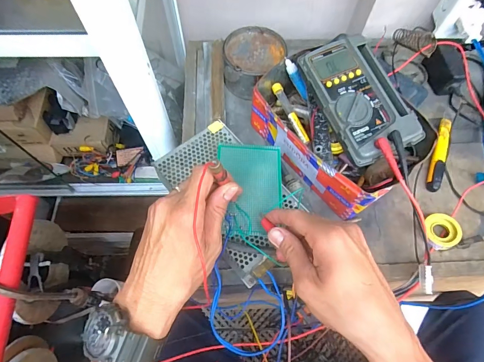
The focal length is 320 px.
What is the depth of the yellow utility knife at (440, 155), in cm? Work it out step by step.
Edge pixels: (447, 118), (431, 192)
Actual size across the line of sight: about 11.5 cm
Size in the image = sqrt((447 - 431)^2 + (192 - 118)^2) = 76 px
Depth = focal length * actual size / size in the image = 320 * 11.5 / 76 = 48.4 cm
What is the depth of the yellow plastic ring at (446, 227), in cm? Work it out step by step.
Edge pixels: (425, 230), (462, 230)
Actual size across the line of sight: about 5.0 cm
Size in the image = 462 - 425 = 37 px
Depth = focal length * actual size / size in the image = 320 * 5.0 / 37 = 43.2 cm
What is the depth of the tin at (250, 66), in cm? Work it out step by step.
Edge pixels: (248, 26), (248, 99)
Actual size across the line of sight: about 12.3 cm
Size in the image = 99 - 26 = 73 px
Depth = focal length * actual size / size in the image = 320 * 12.3 / 73 = 53.9 cm
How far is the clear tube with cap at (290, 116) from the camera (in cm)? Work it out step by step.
Edge pixels: (275, 83), (307, 145)
Actual size across the line of sight: about 10.4 cm
Size in the image = sqrt((307 - 275)^2 + (145 - 83)^2) = 70 px
Depth = focal length * actual size / size in the image = 320 * 10.4 / 70 = 47.5 cm
